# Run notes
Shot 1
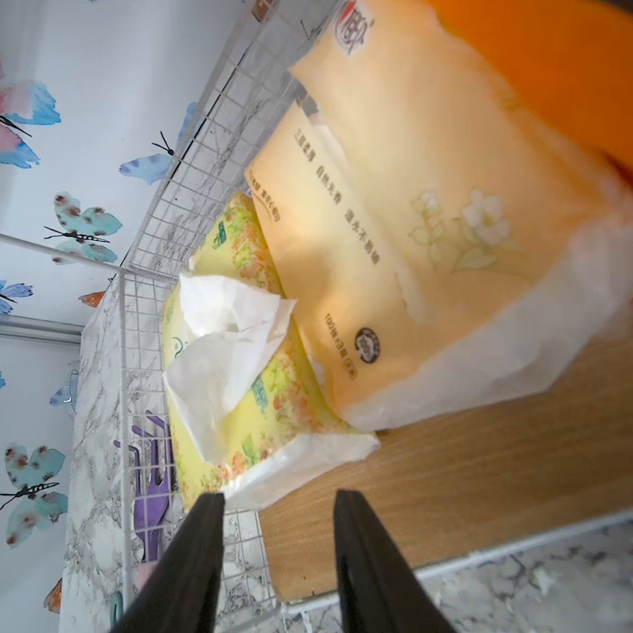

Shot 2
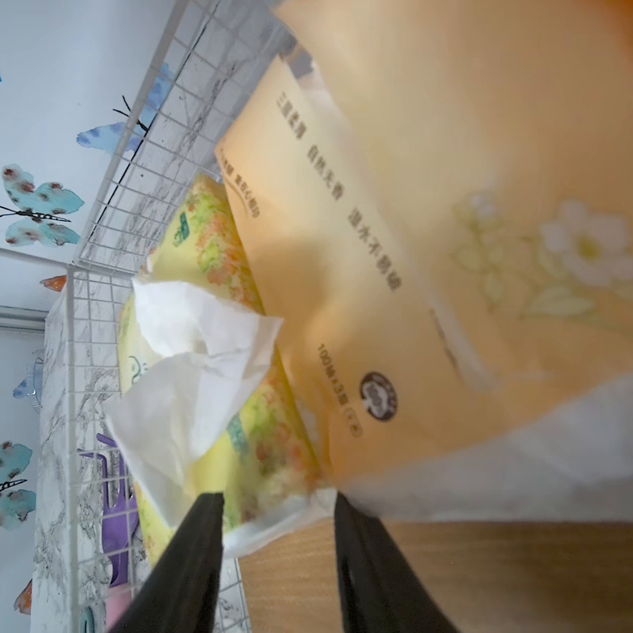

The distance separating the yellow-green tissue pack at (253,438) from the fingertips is 0.019 m.
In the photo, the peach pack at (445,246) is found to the right of the gripper.
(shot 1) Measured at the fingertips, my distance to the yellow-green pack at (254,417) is 0.040 m.
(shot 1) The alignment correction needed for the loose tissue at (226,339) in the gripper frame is 0.018 m left and 0.017 m up.
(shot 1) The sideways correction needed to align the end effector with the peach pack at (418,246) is 0.041 m right.
